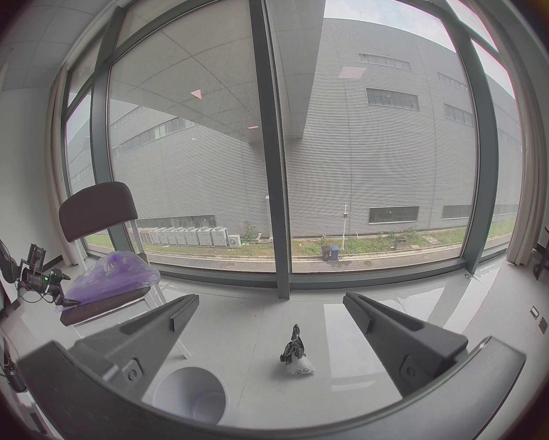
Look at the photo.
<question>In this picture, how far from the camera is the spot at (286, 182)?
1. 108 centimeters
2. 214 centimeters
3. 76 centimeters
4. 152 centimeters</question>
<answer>3</answer>
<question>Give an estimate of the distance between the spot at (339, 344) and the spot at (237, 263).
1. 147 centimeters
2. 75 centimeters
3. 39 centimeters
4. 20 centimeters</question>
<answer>2</answer>
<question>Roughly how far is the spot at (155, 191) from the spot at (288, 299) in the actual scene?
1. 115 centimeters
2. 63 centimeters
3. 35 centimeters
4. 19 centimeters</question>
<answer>1</answer>
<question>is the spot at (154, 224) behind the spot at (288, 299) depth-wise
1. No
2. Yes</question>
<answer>2</answer>
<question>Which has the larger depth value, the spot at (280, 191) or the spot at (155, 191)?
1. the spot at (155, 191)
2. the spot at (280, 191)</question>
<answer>1</answer>
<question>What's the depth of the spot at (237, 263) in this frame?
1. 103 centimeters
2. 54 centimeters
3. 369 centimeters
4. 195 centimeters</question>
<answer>1</answer>
